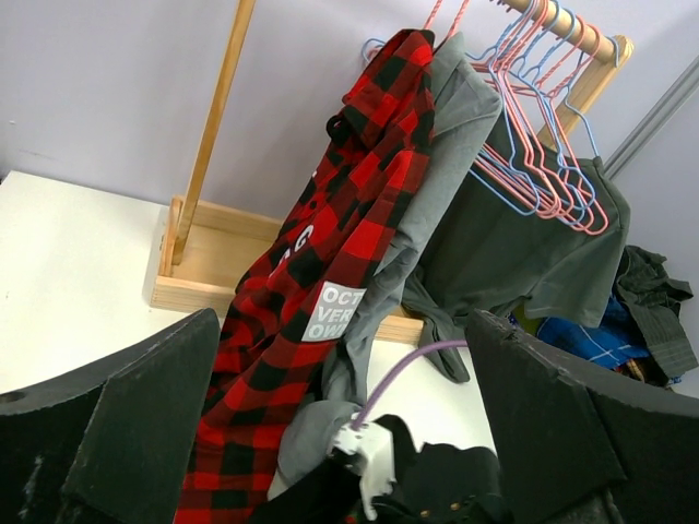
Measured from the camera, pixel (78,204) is 70.9 cm away.
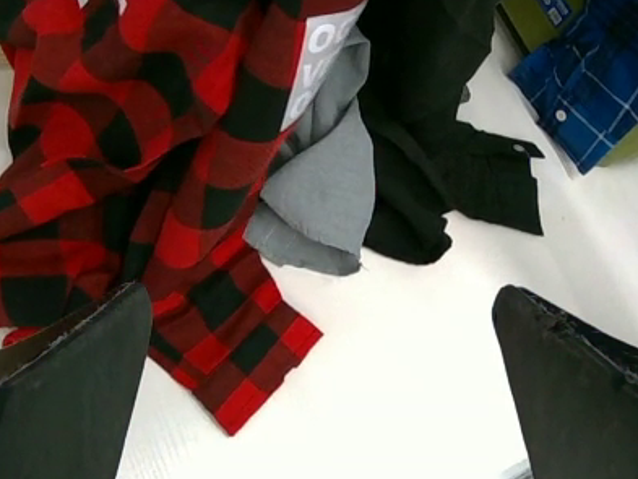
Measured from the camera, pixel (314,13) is 27.3 cm away.
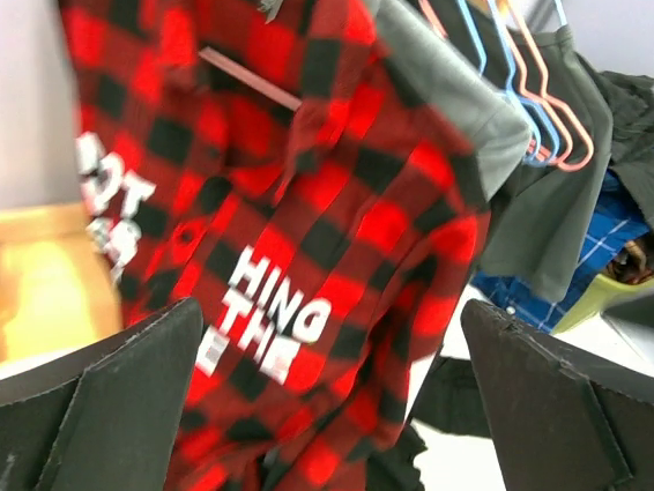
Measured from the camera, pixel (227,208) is 40.2 cm away.
